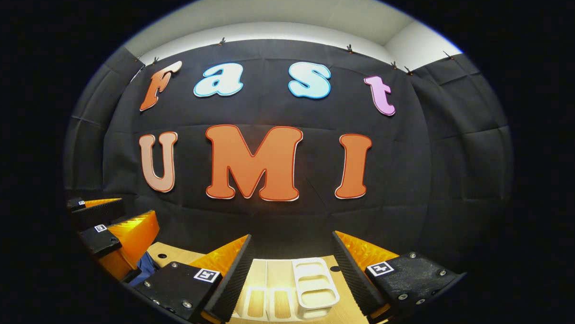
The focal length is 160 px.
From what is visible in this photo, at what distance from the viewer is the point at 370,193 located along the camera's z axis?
0.60m

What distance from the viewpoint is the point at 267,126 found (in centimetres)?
55.3

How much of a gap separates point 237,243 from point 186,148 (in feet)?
1.84

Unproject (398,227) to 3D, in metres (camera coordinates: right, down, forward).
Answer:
(0.612, 0.396, 0.598)

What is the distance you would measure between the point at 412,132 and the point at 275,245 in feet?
3.12

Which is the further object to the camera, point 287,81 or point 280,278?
point 287,81

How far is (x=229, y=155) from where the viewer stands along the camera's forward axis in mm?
540

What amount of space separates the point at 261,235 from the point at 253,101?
62.7cm

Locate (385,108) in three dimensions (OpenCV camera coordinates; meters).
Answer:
(0.487, -0.308, 0.605)

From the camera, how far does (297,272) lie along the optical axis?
34.7 cm

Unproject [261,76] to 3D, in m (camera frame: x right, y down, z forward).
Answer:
(-0.107, -0.418, 0.553)

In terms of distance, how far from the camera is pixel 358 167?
582 millimetres

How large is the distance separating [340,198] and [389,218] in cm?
33.8

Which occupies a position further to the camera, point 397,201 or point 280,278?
point 397,201

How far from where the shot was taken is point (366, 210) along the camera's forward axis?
603 millimetres

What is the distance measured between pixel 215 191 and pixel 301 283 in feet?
1.57

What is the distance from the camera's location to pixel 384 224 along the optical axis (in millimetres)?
602

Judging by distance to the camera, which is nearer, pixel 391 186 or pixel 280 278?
pixel 280 278

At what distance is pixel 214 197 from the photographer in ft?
1.78

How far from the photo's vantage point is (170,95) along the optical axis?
1.537ft

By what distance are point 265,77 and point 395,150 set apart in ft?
2.30
